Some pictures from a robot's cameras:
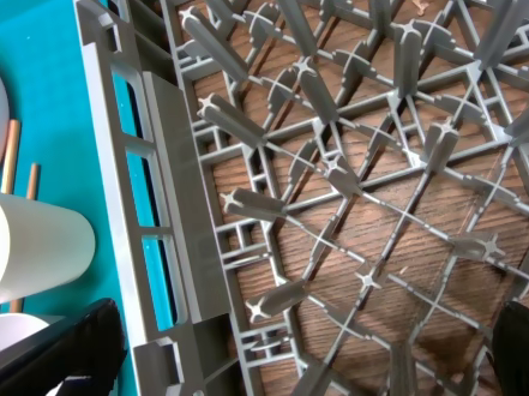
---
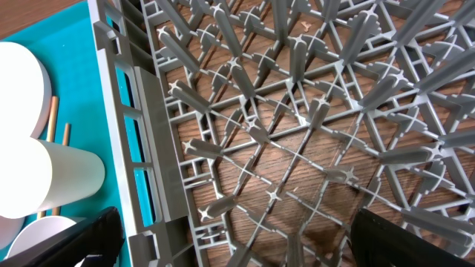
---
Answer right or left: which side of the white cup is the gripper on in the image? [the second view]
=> right
